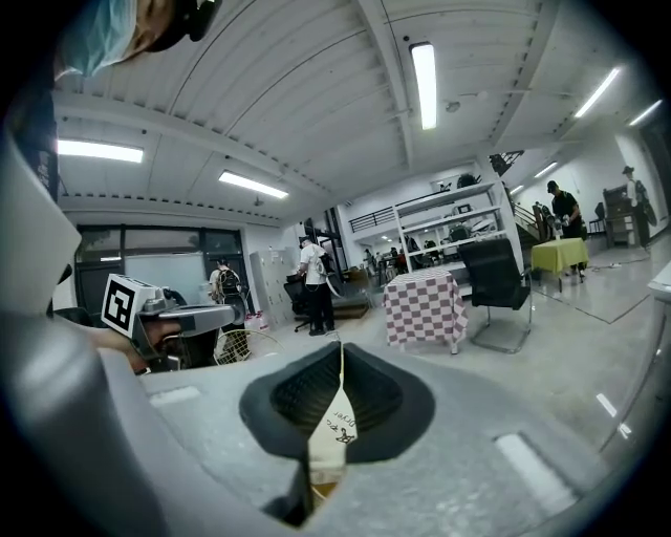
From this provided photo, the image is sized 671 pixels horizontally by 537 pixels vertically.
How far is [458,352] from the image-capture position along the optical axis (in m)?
1.167

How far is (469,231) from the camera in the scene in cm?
218.4

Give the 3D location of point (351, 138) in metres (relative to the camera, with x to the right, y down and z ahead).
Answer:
(0.178, -1.899, 2.030)

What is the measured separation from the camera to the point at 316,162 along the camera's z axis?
94.63 inches

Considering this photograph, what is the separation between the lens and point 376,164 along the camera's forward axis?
9.181ft

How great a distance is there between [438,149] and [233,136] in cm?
347.2

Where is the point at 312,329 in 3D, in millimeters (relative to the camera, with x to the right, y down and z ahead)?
(-470, 1137, 2638)

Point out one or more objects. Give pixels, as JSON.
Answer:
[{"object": "bag", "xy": [333, 425]}]

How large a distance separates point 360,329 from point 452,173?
26.908ft

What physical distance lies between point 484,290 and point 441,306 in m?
0.441

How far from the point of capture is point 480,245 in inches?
41.01

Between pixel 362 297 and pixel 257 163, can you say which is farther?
pixel 362 297

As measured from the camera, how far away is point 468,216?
84.25 inches

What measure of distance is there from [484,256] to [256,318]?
3669 mm

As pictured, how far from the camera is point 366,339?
6.734 ft

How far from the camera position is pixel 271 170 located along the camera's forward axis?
2052 mm

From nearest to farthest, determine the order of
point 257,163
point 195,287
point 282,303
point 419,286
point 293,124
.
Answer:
point 419,286
point 293,124
point 257,163
point 195,287
point 282,303

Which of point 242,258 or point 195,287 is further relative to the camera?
point 242,258
